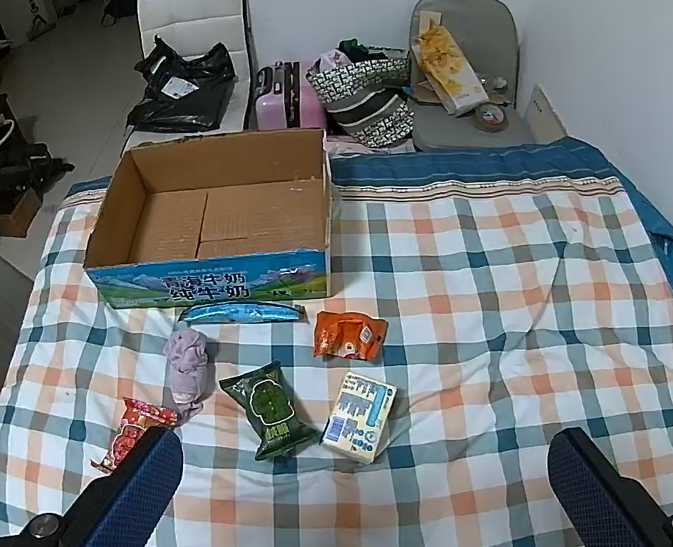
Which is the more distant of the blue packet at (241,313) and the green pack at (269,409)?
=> blue packet
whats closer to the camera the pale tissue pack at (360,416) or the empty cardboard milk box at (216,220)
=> pale tissue pack
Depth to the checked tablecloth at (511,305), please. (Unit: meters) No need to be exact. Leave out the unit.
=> 0.59
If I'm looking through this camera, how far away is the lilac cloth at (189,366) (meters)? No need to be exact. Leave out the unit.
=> 0.50
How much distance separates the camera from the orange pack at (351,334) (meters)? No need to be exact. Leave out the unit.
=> 0.54
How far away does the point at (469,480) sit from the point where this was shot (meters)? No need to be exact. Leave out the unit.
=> 0.47
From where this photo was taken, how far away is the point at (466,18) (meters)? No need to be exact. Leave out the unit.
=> 1.26
